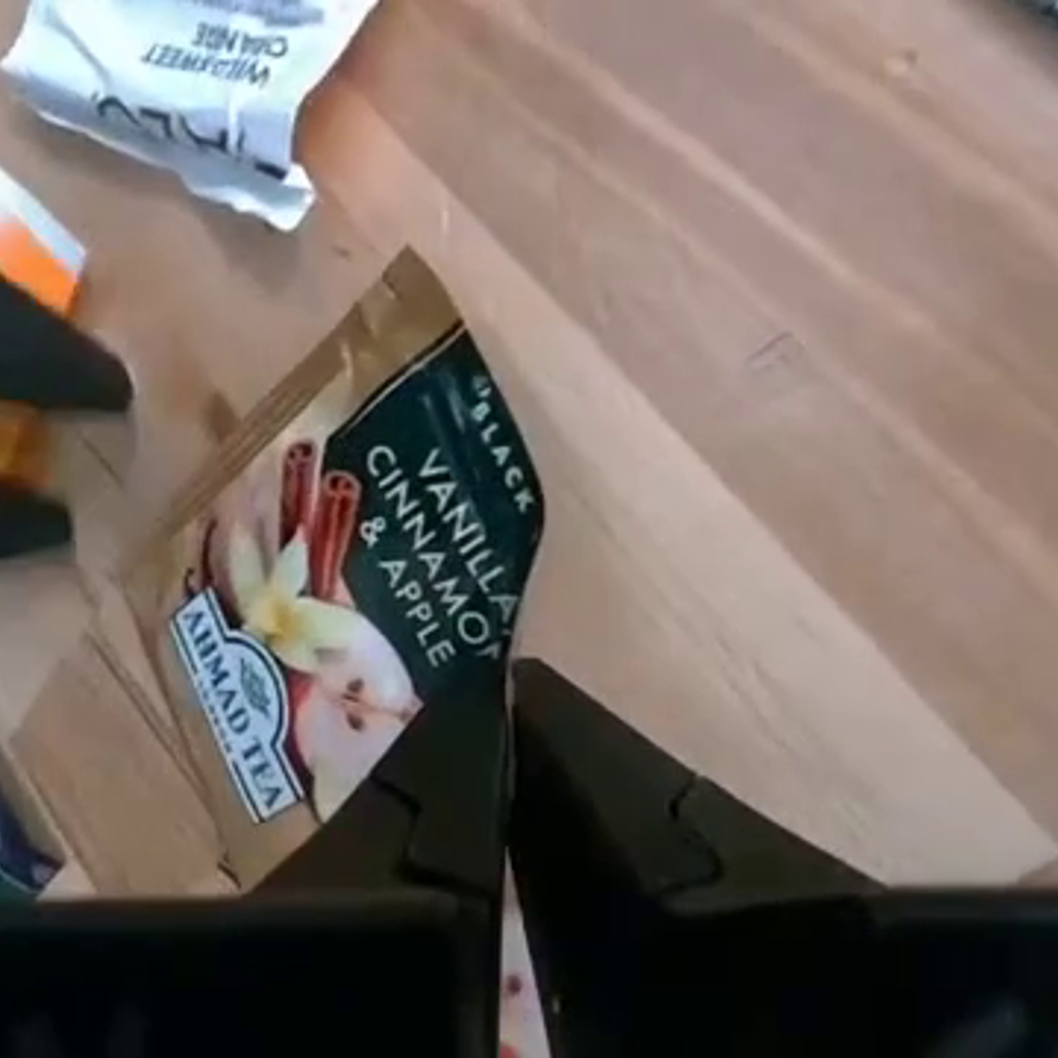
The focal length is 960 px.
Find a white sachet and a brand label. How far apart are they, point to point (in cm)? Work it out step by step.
White sachet: at (180, 77), depth ≈ 12.7 cm
Brand label: at (239, 680), depth ≈ 14.1 cm
Difference in the image plane ≈ 8.3 cm
Depth difference = 14.1 − 12.7 = 1.4 cm
Total distance = √(difference in the image plane² + depth difference²) = √(8.3² + 1.4²) = 8.4 cm
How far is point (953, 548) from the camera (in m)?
0.088
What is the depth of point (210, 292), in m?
0.136
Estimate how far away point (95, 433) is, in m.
0.154
